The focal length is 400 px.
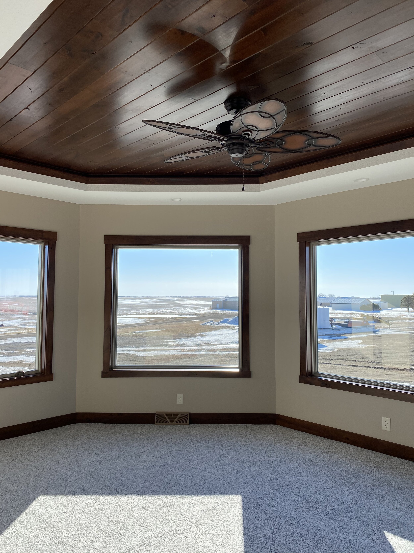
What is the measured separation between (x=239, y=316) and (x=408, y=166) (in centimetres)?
229

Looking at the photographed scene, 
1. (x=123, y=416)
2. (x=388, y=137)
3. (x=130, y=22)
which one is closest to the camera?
(x=130, y=22)

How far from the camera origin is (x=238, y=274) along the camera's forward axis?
461cm

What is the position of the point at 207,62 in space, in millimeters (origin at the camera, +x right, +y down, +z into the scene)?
(5, -1121, 2096)

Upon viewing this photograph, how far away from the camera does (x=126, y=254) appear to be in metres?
4.64

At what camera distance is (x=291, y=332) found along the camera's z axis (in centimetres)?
438

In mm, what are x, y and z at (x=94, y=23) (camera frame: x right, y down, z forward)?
(-518, -1156, 1832)

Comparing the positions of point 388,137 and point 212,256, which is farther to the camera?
point 212,256

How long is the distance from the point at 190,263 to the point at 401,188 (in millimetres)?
2297

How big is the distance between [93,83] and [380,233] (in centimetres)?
278

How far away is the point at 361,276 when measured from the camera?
396 centimetres

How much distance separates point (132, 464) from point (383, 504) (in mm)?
1931

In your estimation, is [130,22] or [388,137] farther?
[388,137]

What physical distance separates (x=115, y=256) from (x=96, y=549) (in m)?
3.00

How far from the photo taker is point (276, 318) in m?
4.50

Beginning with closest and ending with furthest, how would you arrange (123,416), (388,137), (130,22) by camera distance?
(130,22), (388,137), (123,416)

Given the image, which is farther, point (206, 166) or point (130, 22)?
point (206, 166)

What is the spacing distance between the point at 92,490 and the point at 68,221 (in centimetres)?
280

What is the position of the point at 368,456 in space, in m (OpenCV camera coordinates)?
(1.43, 1.59, 3.54)

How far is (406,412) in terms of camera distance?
3484 millimetres

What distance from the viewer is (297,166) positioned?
144 inches

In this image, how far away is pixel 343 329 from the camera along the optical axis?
4059 millimetres

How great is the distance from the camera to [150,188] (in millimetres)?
3961
